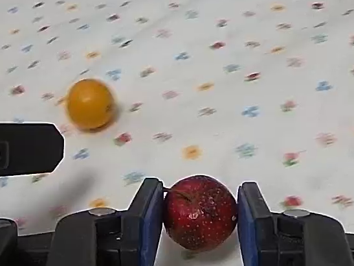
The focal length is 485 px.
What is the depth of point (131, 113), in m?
0.247
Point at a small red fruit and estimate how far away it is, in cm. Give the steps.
Location: (200, 212)
Endpoints: (200, 175), (200, 251)
Apparent size = 251 - 175 = 76 px
Physical size: about 2.2 cm
Distance = focal length * physical size / apparent size = 485 * 2.2 / 76 = 14.0 cm
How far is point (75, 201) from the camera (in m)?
0.205
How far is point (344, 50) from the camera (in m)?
0.255
